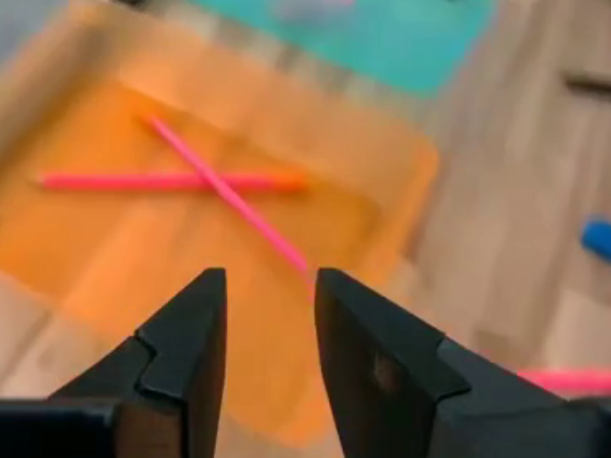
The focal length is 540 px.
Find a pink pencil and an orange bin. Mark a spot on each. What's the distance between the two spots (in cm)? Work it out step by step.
Pink pencil: pixel (229, 195), depth ≈ 34.1 cm
Orange bin: pixel (101, 249), depth ≈ 32.8 cm
Gap in the image plane ≈ 8.6 cm
Depth gap = 34.1 - 32.8 = 1.3 cm
Total distance = √(gap in the image plane² + depth gap²) = √(8.6² + 1.3²) = 8.7 cm
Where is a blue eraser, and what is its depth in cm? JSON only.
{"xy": [610, 241], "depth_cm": 33.5}
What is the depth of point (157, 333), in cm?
7.5
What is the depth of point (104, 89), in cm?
38.8
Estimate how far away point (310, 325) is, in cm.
31.0
